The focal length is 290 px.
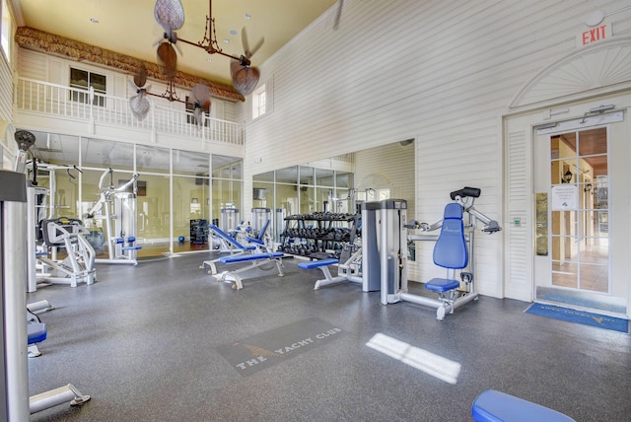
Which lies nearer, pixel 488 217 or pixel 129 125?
pixel 488 217

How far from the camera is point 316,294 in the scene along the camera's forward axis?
13.9ft

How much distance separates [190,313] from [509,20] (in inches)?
222

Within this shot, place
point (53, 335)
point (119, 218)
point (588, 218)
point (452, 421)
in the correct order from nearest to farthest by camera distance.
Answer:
point (452, 421) < point (53, 335) < point (588, 218) < point (119, 218)

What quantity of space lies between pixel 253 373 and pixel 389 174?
430 centimetres

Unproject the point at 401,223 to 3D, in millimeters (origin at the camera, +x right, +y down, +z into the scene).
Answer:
(1195, 171, 3979)

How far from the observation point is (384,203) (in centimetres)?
378

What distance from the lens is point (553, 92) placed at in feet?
11.7

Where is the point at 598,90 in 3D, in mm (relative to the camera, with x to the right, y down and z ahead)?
(3226, -1375, 3268)

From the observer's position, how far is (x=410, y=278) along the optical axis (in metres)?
5.11

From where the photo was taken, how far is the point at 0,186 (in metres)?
0.94

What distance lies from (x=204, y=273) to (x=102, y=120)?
579cm

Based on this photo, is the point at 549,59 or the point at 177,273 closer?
the point at 549,59

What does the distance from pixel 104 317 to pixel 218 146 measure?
7.65m

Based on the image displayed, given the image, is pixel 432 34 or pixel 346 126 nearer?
pixel 432 34

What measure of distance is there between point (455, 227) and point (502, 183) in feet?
3.54

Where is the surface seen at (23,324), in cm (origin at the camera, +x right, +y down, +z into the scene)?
(-102, 40, 100)

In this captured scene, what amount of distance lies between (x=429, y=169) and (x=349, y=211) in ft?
7.47

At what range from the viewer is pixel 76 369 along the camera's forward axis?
2209 millimetres

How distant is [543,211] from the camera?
3.79m

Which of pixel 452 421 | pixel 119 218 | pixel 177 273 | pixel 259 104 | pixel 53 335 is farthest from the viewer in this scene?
pixel 259 104

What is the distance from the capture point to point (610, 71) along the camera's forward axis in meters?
3.18

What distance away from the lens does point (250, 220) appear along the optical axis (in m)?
9.89
